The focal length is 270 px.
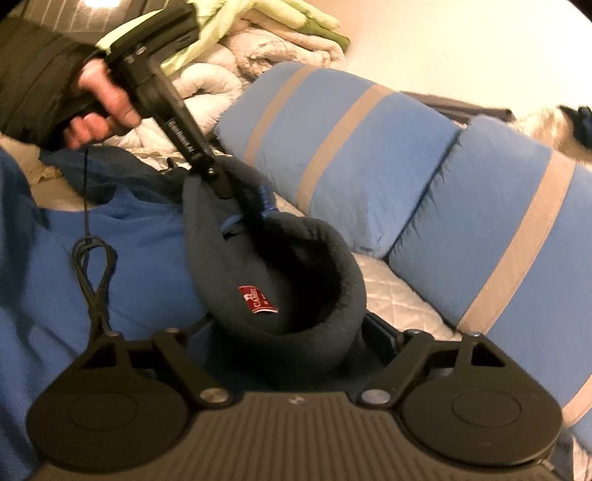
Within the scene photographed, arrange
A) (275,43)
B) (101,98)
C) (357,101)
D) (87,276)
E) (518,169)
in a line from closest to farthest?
(101,98)
(87,276)
(518,169)
(357,101)
(275,43)

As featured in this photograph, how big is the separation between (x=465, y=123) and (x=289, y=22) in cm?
62.7

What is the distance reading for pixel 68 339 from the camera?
0.14m

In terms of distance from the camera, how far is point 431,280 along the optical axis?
0.36 meters

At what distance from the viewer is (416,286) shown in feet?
1.28

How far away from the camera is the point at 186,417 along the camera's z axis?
1.78 inches

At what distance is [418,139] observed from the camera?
415mm

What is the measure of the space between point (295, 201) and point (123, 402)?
1.756 ft

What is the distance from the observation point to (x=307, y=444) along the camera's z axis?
41mm

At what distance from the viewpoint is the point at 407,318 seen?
13.10 inches

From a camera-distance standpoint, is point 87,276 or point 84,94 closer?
point 84,94

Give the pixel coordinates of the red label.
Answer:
(259,300)

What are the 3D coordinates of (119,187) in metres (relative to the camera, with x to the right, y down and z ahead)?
(-0.238, -0.087, 0.318)

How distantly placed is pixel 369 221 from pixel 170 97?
34.8cm

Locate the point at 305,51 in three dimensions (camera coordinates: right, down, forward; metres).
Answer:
(0.044, -0.648, 0.726)

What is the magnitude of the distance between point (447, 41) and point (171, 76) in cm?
83.7

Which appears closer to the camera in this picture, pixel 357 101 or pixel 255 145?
pixel 357 101

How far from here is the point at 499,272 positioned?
286 millimetres
